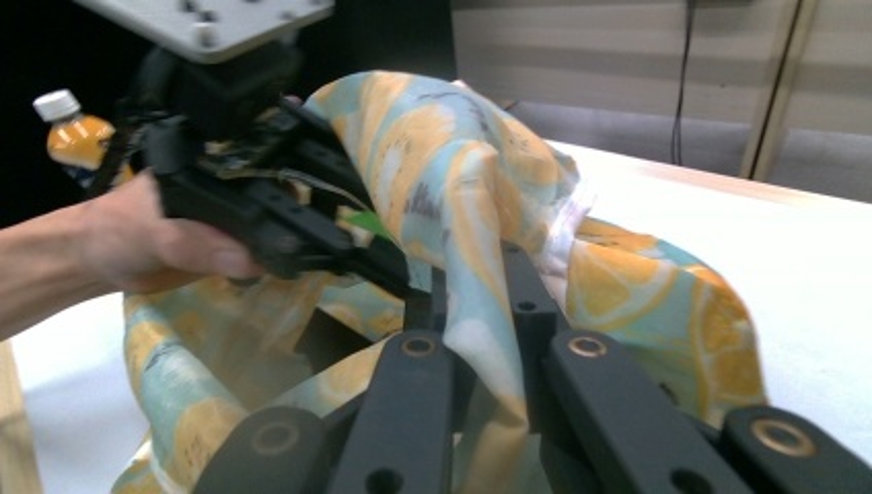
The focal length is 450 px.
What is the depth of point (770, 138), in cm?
128.3
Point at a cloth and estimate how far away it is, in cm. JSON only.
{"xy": [469, 182], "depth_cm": 8.8}
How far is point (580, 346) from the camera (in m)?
0.07
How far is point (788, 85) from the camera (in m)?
1.19
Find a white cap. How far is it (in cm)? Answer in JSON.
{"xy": [56, 106], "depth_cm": 42.9}
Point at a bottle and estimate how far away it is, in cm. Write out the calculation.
Position in the image: (81, 134)
Edges: (49, 154), (89, 115)
Span in pixels = √((89 - 49)² + (154 - 115)²) = 56 px
True span ≈ 5.3 cm
Depth = focal length · true span / span in pixels = 450 · 5.3 / 56 = 42.6 cm
